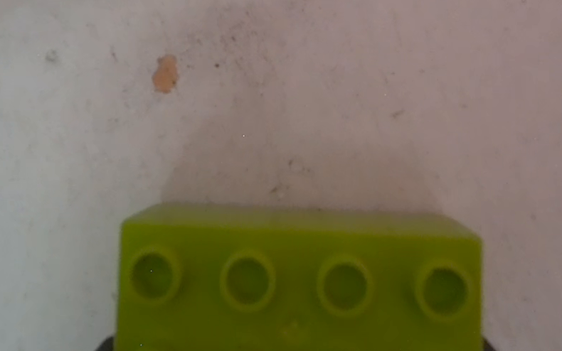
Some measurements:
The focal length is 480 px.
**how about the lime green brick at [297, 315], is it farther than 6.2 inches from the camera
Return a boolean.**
false

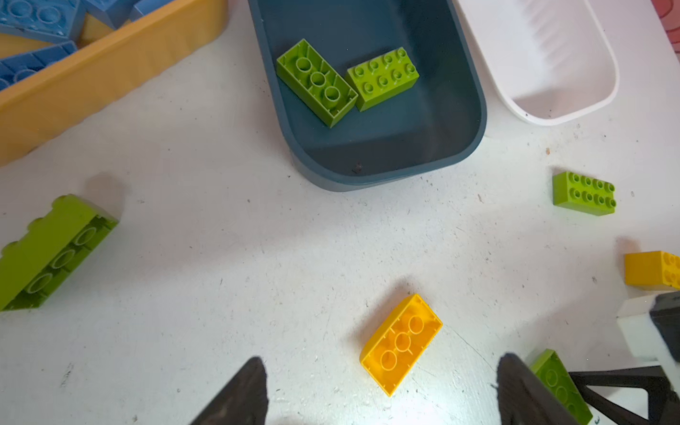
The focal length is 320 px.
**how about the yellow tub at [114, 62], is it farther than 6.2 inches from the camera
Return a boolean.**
true

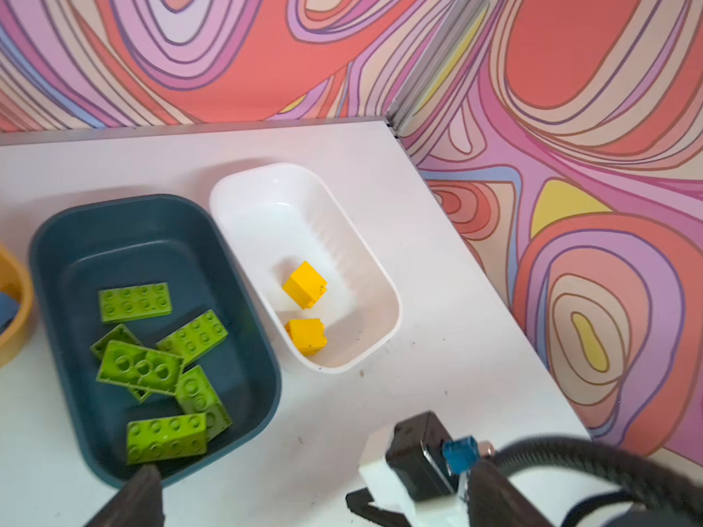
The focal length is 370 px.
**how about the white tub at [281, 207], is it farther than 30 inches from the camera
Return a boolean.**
false

